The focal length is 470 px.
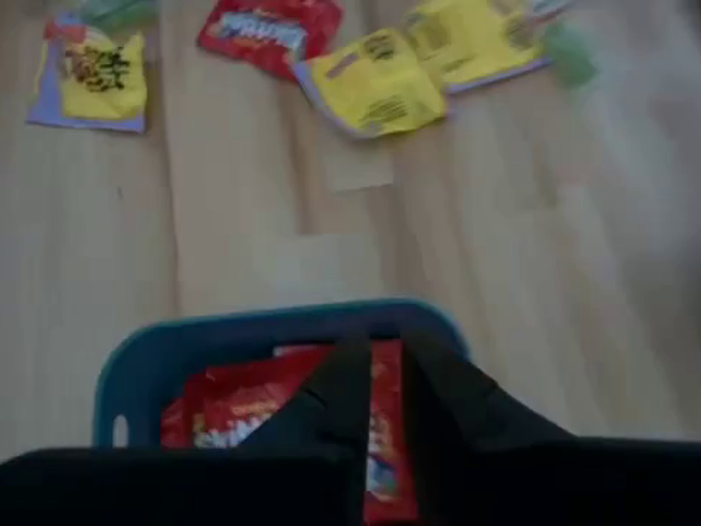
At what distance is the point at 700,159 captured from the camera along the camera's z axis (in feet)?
1.023

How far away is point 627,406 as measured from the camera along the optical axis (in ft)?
0.849

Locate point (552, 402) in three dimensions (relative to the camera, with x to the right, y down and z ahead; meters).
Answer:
(0.107, 0.074, 0.257)

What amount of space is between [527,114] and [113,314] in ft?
0.922

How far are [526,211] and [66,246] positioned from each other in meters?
0.271

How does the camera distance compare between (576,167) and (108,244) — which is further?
(576,167)

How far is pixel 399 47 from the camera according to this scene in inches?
12.41

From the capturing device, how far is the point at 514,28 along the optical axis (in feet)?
1.067

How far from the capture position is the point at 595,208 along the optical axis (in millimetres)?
296

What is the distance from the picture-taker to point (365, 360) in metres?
0.087

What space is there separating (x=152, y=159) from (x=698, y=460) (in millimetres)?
299

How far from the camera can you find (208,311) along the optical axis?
0.258 m

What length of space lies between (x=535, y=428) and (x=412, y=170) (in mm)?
246

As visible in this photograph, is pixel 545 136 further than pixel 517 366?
Yes

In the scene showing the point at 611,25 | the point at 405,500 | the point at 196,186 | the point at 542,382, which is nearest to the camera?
the point at 405,500

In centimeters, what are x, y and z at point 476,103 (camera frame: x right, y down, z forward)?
(8.2, -10.4, 31.4)

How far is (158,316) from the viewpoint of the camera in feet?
0.839

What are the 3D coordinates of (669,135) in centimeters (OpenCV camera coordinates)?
(20.6, -8.3, 31.6)

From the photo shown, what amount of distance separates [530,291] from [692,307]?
0.094 meters

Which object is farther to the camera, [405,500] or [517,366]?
[517,366]

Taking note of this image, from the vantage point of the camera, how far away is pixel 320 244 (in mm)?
276

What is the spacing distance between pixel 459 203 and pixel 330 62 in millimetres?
124

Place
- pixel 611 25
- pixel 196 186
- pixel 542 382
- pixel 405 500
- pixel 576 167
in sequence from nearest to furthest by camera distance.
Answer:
pixel 405 500
pixel 542 382
pixel 196 186
pixel 576 167
pixel 611 25
